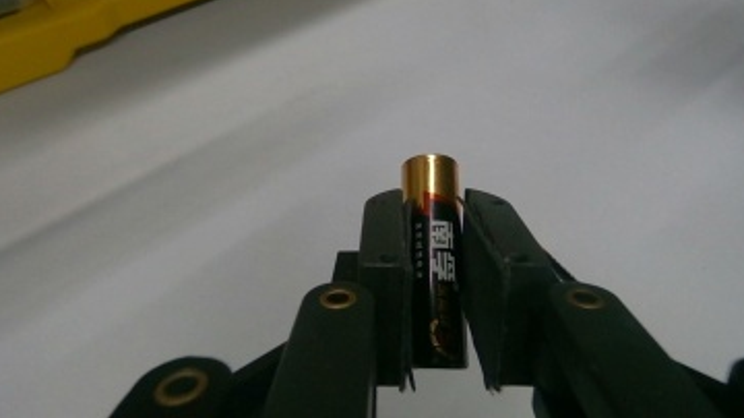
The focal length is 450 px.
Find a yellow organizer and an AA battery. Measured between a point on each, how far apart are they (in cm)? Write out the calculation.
Yellow organizer: at (38, 5), depth ≈ 20.2 cm
AA battery: at (430, 174), depth ≈ 9.5 cm
Offset in the image plane ≈ 18.8 cm
Depth offset = 20.2 − 9.5 = 10.7 cm
Distance = √(offset in the image plane² + depth offset²) = √(18.8² + 10.7²) = 21.6 cm
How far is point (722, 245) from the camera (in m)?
0.193
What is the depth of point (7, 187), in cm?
18.2
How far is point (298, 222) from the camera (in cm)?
18.3
